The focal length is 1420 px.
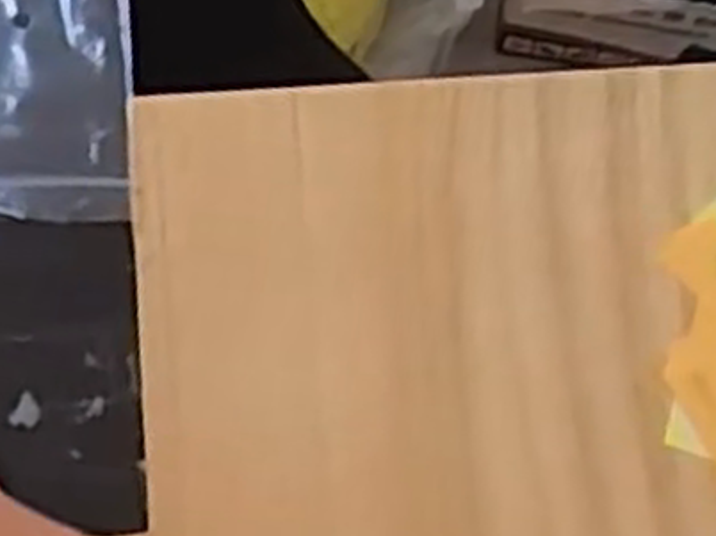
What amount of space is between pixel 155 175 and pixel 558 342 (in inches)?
4.39

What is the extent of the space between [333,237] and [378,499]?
67 millimetres

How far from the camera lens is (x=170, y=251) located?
362mm

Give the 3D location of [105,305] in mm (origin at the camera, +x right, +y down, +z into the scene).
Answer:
(-63, 9, 352)

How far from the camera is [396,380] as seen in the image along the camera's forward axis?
355mm

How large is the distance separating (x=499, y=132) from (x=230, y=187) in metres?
0.07

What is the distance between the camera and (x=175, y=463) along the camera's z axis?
34.3 centimetres

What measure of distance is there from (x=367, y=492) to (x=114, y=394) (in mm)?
65

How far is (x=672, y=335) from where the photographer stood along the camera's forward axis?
36.6cm

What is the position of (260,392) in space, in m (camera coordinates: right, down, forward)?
(-0.024, 0.030, 0.351)

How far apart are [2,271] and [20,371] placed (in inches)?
1.05

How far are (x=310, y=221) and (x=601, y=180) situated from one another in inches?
3.06

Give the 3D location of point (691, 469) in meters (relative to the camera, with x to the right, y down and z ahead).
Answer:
(0.081, 0.048, 0.356)

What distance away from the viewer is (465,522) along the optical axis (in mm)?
343

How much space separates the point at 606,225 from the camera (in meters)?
0.37

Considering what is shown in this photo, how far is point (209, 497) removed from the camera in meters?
0.34

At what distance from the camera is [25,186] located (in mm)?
358

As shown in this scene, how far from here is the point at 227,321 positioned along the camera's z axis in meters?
0.36
